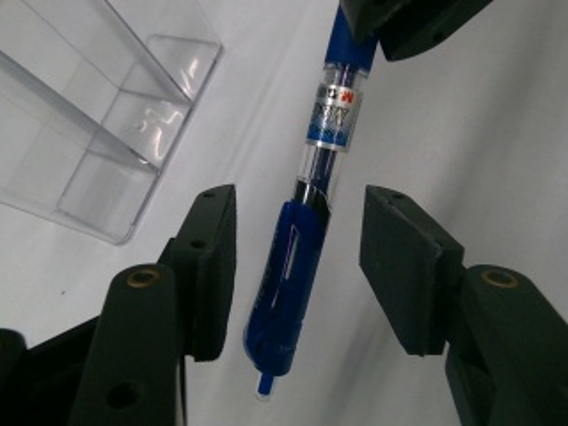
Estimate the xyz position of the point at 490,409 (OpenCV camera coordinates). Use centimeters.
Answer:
(3.3, 3.1, 6.2)

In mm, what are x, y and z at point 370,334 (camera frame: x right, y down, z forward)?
(34, 48, 151)

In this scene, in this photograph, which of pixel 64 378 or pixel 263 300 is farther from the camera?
pixel 263 300

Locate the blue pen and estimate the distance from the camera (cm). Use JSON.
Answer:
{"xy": [290, 267], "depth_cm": 10.3}

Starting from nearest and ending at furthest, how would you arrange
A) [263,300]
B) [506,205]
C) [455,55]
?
[263,300]
[506,205]
[455,55]

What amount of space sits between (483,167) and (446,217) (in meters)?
0.03

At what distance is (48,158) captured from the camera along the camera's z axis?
5.60 inches

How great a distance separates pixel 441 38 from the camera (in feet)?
0.31

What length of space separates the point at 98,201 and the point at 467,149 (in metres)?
0.16

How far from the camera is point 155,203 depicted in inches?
7.79

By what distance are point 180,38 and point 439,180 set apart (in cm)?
13.8

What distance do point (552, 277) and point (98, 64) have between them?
0.19m

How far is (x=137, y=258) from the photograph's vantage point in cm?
19.1

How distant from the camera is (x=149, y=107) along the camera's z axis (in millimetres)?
181

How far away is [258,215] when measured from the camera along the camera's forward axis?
0.18 m

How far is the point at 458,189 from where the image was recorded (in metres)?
0.16

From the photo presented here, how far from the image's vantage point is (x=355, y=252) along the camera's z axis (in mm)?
163

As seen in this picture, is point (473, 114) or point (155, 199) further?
point (155, 199)
